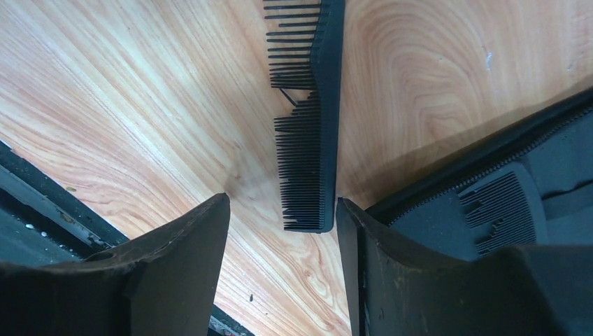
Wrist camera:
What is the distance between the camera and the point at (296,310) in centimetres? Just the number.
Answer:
22.2
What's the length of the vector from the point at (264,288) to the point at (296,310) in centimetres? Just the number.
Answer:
3.7
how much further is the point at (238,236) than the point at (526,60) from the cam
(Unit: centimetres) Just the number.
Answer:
5.6
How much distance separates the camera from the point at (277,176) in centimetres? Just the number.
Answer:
14.8
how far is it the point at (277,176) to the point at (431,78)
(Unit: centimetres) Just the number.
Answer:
8.1
